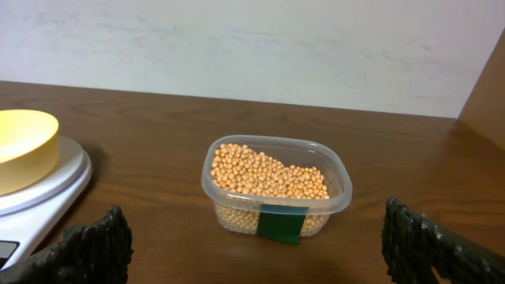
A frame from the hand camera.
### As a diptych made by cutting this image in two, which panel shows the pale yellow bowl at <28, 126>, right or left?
left

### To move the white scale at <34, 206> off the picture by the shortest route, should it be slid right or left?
left

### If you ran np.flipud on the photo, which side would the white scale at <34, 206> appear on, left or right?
left

